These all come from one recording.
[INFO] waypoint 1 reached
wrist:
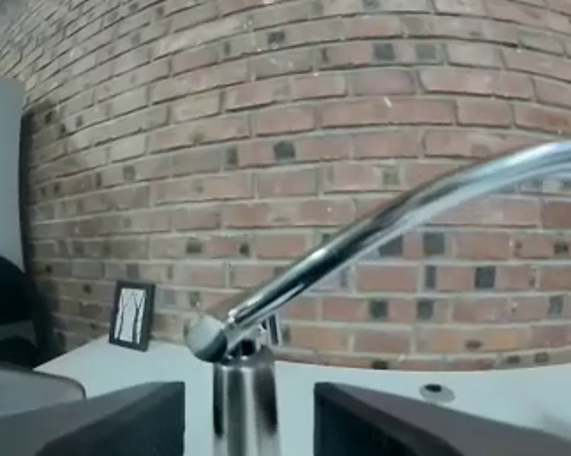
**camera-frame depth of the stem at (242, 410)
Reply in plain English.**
Estimated at 3.5 inches.

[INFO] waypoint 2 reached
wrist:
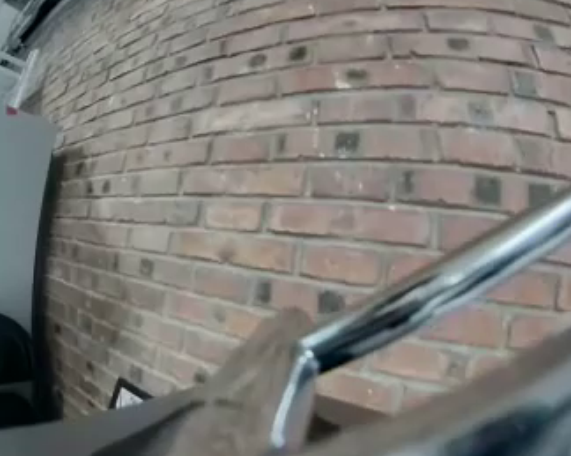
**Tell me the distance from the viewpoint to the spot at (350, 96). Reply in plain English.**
Roughly 15.8 inches from the viewpoint.

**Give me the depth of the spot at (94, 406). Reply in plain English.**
About 18.9 inches.

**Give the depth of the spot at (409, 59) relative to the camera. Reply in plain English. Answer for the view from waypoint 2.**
Approximately 15.0 inches.

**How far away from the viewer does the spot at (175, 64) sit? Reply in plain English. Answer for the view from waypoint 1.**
It's about 20.3 inches away.

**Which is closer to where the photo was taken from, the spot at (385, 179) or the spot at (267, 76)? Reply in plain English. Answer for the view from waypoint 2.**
It's the spot at (385, 179).

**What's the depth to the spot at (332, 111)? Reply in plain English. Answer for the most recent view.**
16.0 inches.

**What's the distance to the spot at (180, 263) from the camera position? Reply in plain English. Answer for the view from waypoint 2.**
The camera is 17.8 inches from the spot at (180, 263).

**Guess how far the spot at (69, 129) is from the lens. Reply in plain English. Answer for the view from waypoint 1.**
22.7 inches, roughly.

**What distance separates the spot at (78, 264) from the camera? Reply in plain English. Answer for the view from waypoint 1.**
22.9 inches.

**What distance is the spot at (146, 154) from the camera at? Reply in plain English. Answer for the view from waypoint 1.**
I'd estimate 21.0 inches.

